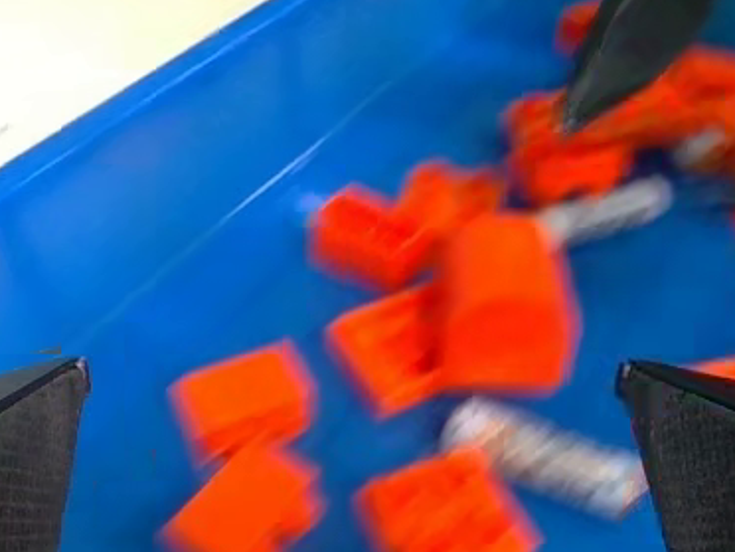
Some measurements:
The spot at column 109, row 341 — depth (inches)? Roughly 8.7 in from the viewpoint.
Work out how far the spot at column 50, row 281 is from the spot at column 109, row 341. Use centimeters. approx 2.8 cm
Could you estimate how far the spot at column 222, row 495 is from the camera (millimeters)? Roughly 173 mm from the viewpoint.
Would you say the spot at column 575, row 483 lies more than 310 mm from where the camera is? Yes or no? no
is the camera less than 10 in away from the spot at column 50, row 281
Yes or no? yes
